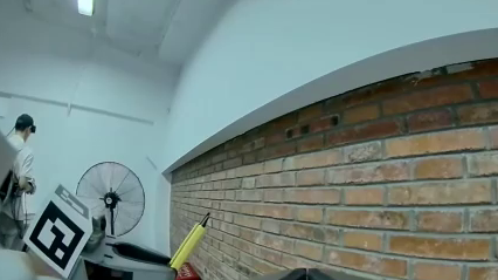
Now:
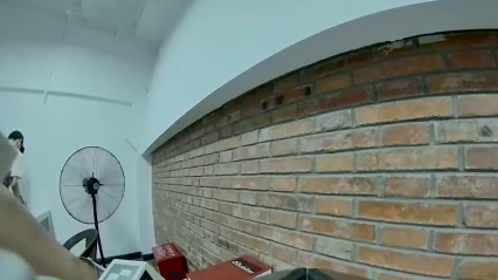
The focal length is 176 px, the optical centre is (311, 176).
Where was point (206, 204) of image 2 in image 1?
[226, 228]
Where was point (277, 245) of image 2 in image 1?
hidden
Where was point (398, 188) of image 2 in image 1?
[431, 222]
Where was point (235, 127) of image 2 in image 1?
[259, 153]
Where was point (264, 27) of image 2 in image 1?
[290, 57]
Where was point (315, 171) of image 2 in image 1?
[343, 203]
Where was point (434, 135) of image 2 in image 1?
[467, 168]
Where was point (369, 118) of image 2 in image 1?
[400, 151]
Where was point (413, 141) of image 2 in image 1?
[446, 174]
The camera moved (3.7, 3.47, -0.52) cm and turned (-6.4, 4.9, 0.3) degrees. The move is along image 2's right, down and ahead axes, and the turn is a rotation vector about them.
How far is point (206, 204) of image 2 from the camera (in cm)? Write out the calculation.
Match in image 1: (226, 228)
Lens distortion: too large to triangulate
Depth by eye ≈ 85.0 cm
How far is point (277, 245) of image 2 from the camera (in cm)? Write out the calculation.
Match in image 1: hidden, so can't triangulate
Depth by eye ≈ 56.7 cm
